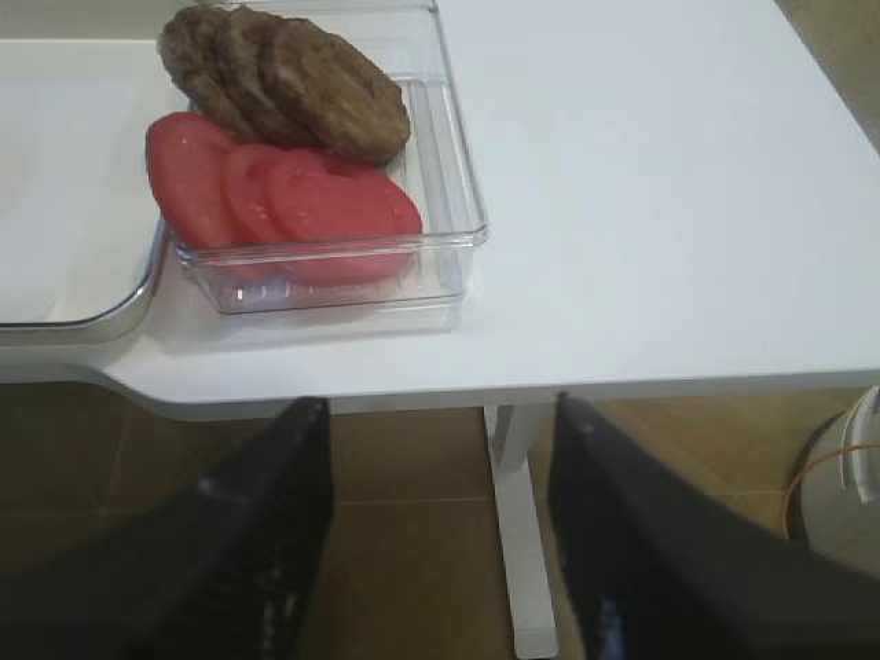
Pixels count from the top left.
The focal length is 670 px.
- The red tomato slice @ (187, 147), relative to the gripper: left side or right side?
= left
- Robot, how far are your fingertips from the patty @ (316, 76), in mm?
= 283
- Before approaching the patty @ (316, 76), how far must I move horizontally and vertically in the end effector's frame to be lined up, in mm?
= left by 64; up by 58
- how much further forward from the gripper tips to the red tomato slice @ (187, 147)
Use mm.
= 203
